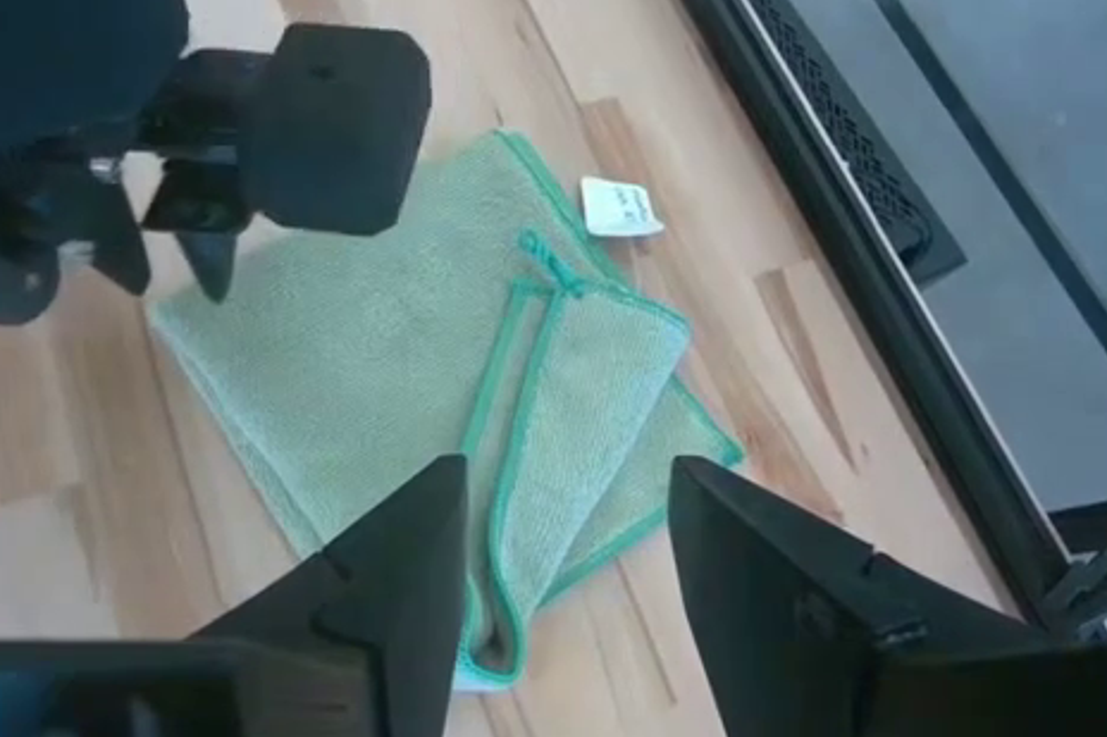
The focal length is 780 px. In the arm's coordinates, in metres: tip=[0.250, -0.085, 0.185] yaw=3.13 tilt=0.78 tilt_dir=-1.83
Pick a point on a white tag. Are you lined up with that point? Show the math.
White tag: at (619, 206)
Spot straight below the gripper: (401, 599)
Error right in the picture: about 0.097 m
Error up in the picture: about 0.186 m
Picture right, in the arm's axes = (cos(yaw), sin(yaw)) = (cos(3.13), sin(3.13)) = (-1.000, 0.012)
Picture up, in the arm's axes = (-sin(yaw), cos(yaw)) = (-0.012, -1.000)
Move = error right * picture right + error up * picture up = 0.097 * (-1.000, 0.012) + 0.186 * (-0.012, -1.000) = (-0.099, -0.185) m
Goal = tip + move = (0.250, -0.085) + (-0.099, -0.185) = (0.151, -0.270) m
Length of the move = sqrt((-0.099)^2 + (-0.185)^2) = 0.210 m
Lined up (within 0.02 m)? 0.210 >= 0.02, so no
